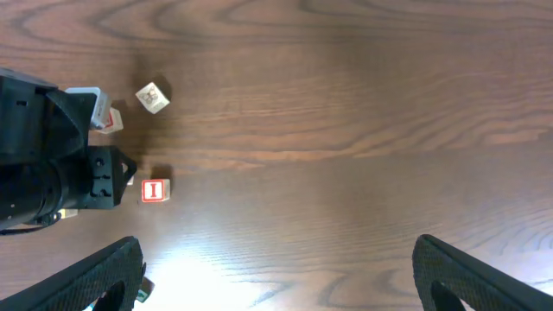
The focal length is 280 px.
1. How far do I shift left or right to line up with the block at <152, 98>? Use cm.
17.6 centimetres left.
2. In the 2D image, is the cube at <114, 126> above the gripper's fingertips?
Yes.
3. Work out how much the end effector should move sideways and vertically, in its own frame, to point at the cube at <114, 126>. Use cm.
23.2 centimetres left; 5.9 centimetres down.
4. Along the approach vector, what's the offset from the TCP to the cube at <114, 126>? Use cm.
30.9 centimetres.
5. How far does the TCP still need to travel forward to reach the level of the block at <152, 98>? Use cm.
32.4 centimetres.
